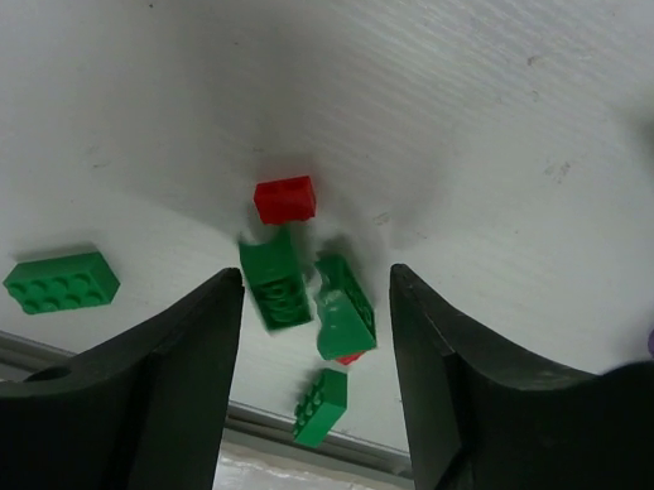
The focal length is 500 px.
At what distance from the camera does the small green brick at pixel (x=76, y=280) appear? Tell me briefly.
16 cm or so.
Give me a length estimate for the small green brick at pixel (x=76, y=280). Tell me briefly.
Somewhere around 3 cm.
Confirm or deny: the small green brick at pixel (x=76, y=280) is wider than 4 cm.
nope
